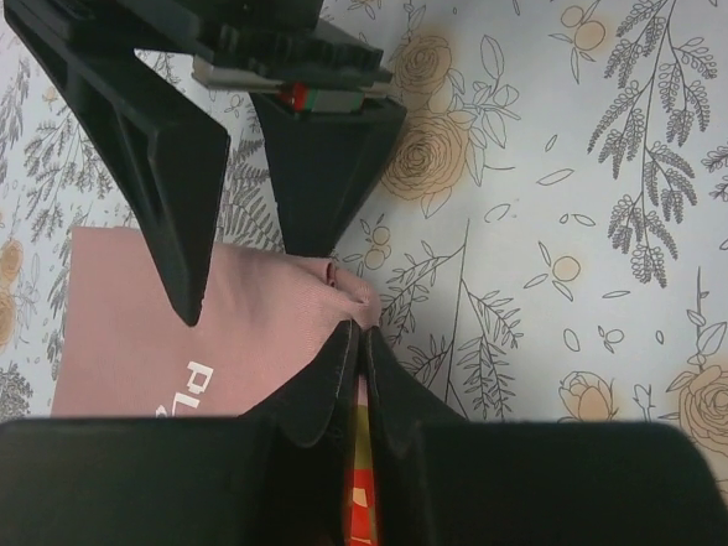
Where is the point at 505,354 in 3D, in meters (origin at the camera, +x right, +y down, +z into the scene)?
(0.053, 0.031, 0.181)

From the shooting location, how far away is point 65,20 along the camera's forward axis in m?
0.14

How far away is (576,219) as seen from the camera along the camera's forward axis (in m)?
0.18

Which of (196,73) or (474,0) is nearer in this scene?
(196,73)

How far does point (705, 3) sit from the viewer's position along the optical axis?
0.17 metres

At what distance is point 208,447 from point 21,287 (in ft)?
1.20

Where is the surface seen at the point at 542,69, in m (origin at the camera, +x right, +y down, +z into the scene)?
(0.070, -0.079, 0.188)

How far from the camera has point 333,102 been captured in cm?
16.0

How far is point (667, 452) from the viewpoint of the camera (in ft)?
0.11

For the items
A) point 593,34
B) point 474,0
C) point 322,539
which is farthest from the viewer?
point 474,0

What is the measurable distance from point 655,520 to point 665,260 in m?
0.16

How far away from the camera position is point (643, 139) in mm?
170

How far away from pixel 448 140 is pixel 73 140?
0.26 m

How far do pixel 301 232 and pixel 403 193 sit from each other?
0.155 ft

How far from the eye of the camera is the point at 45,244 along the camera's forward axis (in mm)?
318

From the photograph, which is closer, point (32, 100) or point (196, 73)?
point (196, 73)

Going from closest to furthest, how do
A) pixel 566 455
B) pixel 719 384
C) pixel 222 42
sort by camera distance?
1. pixel 566 455
2. pixel 222 42
3. pixel 719 384

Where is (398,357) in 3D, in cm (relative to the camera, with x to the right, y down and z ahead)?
(1.4, 3.4, 19.9)

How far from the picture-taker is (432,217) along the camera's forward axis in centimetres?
20.1

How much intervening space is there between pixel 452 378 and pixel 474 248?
5.1cm

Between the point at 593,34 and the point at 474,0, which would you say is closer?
the point at 593,34

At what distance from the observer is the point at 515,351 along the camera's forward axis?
0.18 m

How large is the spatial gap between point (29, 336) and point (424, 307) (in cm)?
27.1
